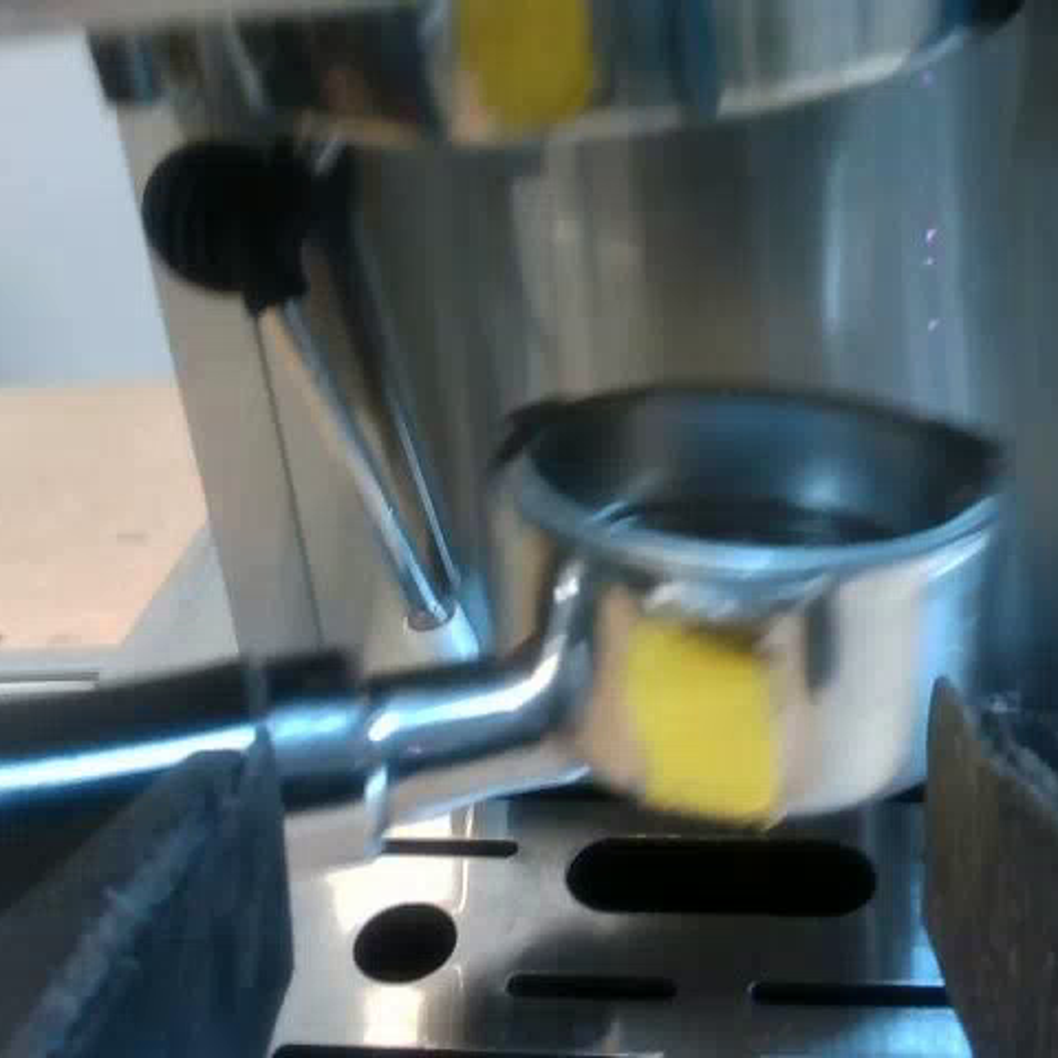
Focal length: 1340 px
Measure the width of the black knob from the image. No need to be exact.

3 cm.

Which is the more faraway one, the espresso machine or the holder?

The espresso machine.

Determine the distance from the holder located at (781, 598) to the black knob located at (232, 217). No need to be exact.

13 cm.

